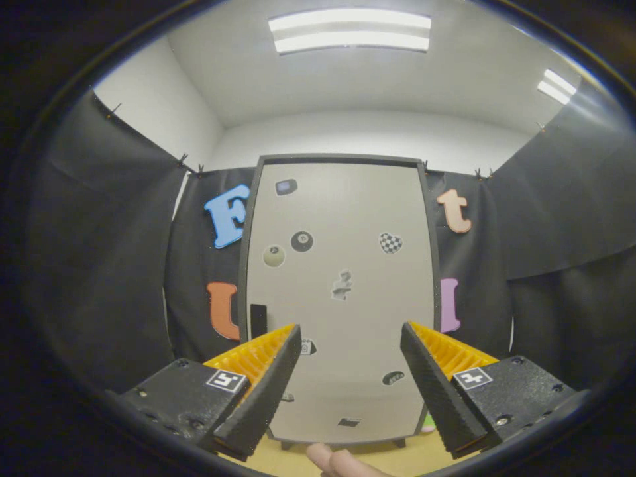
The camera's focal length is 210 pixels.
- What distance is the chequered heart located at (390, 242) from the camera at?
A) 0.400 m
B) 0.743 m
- A)
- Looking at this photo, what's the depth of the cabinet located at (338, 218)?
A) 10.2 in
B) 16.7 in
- B)
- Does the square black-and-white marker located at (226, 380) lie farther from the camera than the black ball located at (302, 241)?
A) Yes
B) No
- B)
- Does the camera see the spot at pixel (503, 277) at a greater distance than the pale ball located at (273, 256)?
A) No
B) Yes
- B)
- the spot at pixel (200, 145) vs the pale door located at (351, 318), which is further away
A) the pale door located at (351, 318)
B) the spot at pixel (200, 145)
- B)
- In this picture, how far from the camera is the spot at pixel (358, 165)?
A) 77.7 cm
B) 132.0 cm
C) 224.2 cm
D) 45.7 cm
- D)
